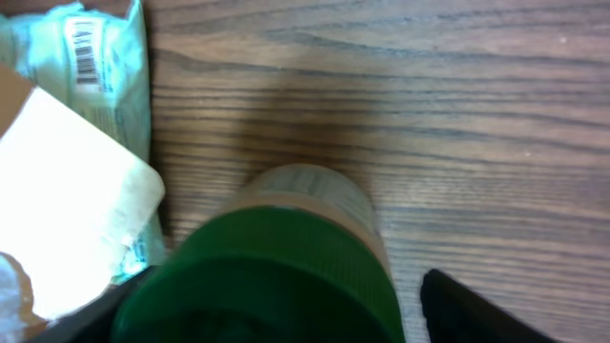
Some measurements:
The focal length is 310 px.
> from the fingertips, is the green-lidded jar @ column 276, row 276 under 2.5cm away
No
